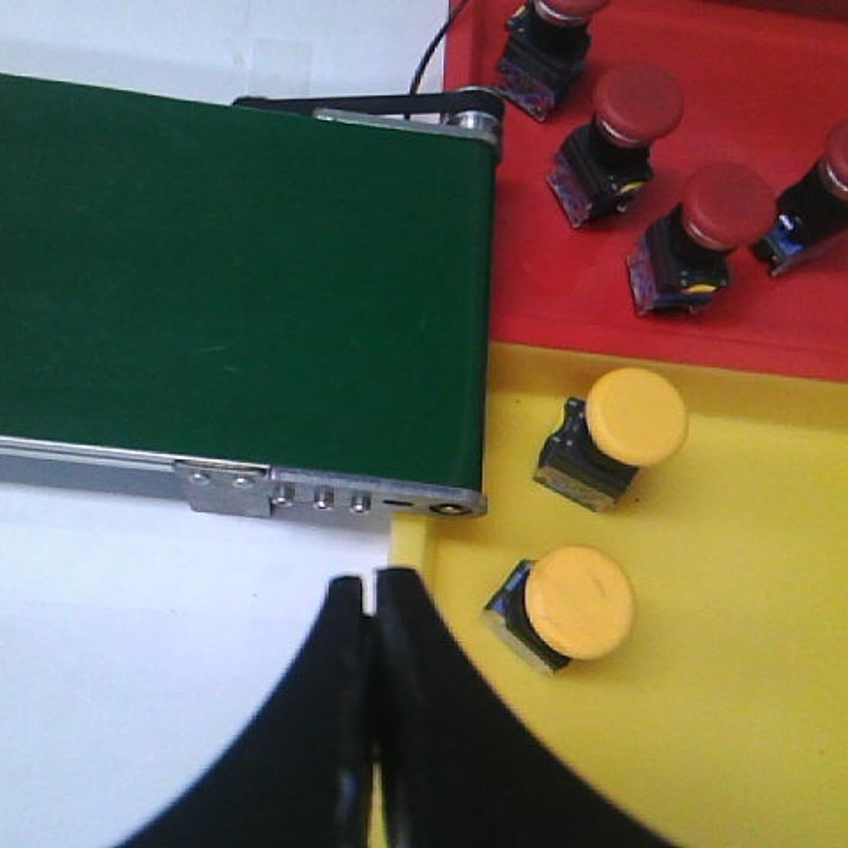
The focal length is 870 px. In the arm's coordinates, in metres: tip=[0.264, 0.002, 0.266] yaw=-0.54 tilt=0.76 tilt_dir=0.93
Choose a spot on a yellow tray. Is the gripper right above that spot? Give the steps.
Yellow tray: pixel (764, 711)
Where the gripper would land: (329, 728)
Error right in the image ≈ 0.178 m
Error up in the image ≈ 0.004 m
Image right, in the arm's axes = (cos(yaw), sin(yaw)) = (cos(-0.54), sin(-0.54)) = (0.858, -0.514)
Image up, in the arm's axes = (-sin(yaw), cos(yaw)) = (0.514, 0.858)
Move = error right × image right + error up × image up = 0.178 × (0.858, -0.514) + 0.004 × (0.514, 0.858) = (0.155, -0.088) m
Goal = tip + move = (0.264, 0.002) + (0.155, -0.088) = (0.419, -0.086) m
Distance to move = √(0.155² + (-0.088)²) = 0.178 m
Lined up (within 0.02 m)? 0.178 ≥ 0.02, so no
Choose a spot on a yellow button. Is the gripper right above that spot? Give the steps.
Yellow button: pixel (578, 592)
Where the gripper would land: (329, 728)
Error right in the image ≈ 0.082 m
Error up in the image ≈ 0.039 m
Image right, in the arm's axes = (cos(yaw), sin(yaw)) = (cos(-0.54), sin(-0.54)) = (0.858, -0.514)
Image up, in the arm's axes = (-sin(yaw), cos(yaw)) = (0.514, 0.858)
Move = error right × image right + error up × image up = 0.082 × (0.858, -0.514) + 0.039 × (0.514, 0.858) = (0.090, -0.009) m
Goal = tip + move = (0.264, 0.002) + (0.090, -0.009) = (0.354, -0.007) m
Distance to move = √(0.090² + (-0.009)²) = 0.090 m
Lined up (within 0.02 m)? 0.090 ≥ 0.02, so no
